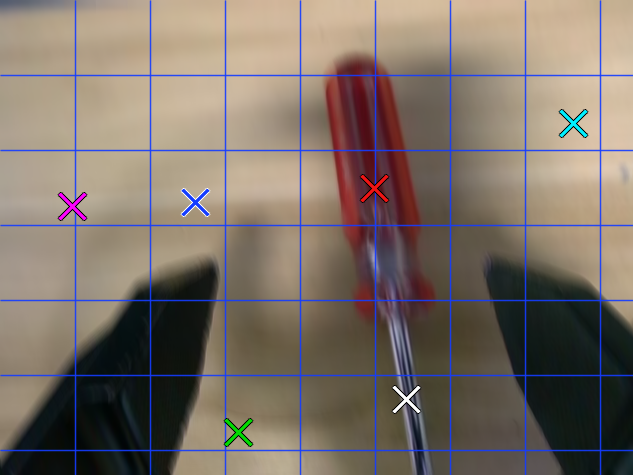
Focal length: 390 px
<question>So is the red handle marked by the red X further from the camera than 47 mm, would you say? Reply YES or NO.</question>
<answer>YES</answer>
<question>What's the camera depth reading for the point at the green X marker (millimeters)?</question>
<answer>Approximately 116 mm.</answer>
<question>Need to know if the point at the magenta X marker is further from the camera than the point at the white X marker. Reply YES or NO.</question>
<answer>YES</answer>
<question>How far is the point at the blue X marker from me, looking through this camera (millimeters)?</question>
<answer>About 145 mm.</answer>
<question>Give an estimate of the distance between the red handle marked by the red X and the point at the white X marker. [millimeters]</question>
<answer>Close to 59 mm.</answer>
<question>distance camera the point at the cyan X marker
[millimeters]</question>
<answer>About 135 mm from the camera.</answer>
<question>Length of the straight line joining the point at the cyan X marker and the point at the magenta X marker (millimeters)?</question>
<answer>Approximately 190 mm.</answer>
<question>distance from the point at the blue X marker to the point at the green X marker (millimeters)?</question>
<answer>My estimate is 81 mm.</answer>
